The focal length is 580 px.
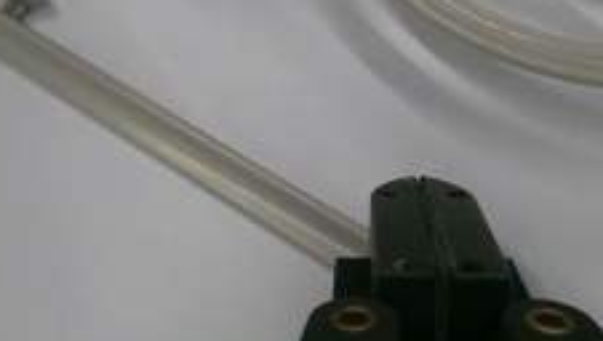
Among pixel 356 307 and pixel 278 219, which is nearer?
pixel 356 307

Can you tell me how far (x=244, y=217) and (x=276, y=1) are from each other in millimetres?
65

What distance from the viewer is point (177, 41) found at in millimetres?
159

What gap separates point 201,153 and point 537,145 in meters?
0.079

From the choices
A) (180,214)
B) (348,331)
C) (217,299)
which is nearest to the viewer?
(348,331)

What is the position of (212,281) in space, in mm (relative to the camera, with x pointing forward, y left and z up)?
(125, 19, -23)

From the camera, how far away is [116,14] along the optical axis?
16.6cm

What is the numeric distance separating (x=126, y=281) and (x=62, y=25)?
80 mm

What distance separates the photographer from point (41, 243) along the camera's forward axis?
0.133 meters

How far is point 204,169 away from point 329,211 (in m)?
0.035

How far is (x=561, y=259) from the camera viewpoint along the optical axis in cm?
11.7

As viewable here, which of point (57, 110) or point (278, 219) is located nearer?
point (278, 219)

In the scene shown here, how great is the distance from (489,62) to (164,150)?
8.3 centimetres

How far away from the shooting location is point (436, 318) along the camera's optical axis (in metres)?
0.072

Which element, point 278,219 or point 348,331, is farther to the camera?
point 278,219

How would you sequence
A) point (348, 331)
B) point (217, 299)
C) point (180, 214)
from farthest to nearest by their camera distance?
1. point (180, 214)
2. point (217, 299)
3. point (348, 331)

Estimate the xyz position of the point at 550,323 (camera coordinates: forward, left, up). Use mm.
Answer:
(66, -30, -18)

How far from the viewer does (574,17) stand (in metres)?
0.148

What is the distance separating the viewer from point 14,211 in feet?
0.451

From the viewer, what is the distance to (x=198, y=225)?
0.131 meters

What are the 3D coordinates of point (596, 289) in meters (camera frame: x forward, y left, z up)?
(0.113, -0.061, -0.024)

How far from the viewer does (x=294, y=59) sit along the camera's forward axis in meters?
0.151

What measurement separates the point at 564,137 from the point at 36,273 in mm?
122
